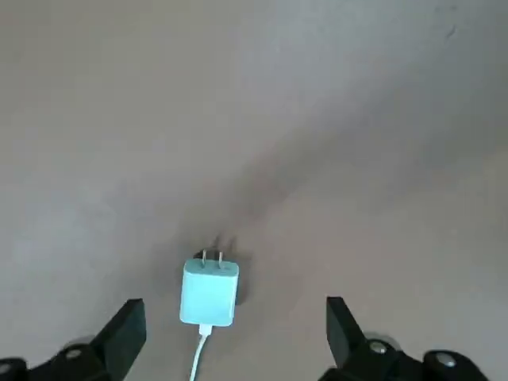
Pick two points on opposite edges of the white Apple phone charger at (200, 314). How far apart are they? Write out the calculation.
Physical span ≈ 4.1 cm
Endpoints: (179, 313), (232, 318)
Span in pixels = sqrt((232 - 179)^2 + (318 - 313)^2) = 53 px
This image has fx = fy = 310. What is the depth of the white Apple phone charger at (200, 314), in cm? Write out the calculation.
Depth = focal length * physical span / span in pixels = 310 * 4.1 / 53 = 24.0 cm
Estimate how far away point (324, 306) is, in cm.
26.6
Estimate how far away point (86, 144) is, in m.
0.23
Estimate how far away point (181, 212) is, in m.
0.25
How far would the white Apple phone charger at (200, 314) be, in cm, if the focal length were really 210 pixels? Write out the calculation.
Depth = focal length * physical span / span in pixels = 210 * 4.1 / 53 = 16.2 cm
